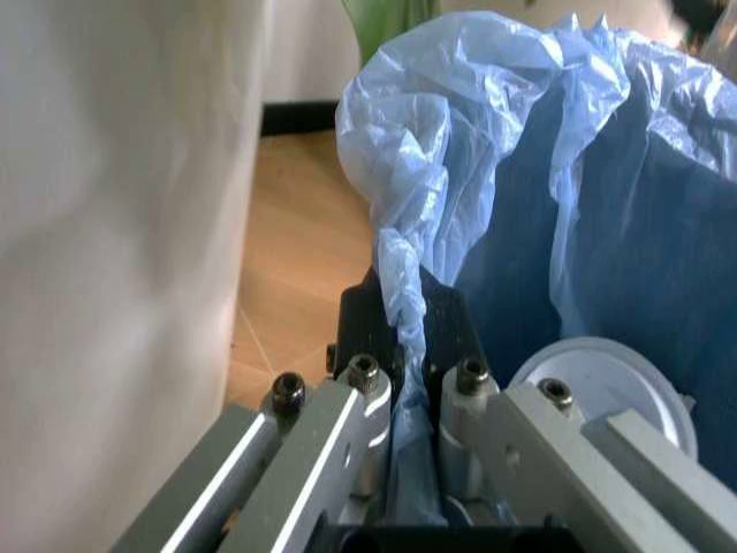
est. distance the surface at [116, 421] to the surface at [161, 431]:
4.6 cm
the surface at [361, 228] depth value:
79.6 cm
depth gap the surface at [174, 432] vs the surface at [50, 134]:
16.4 cm
the surface at [116, 421] z-depth:
25.1 cm
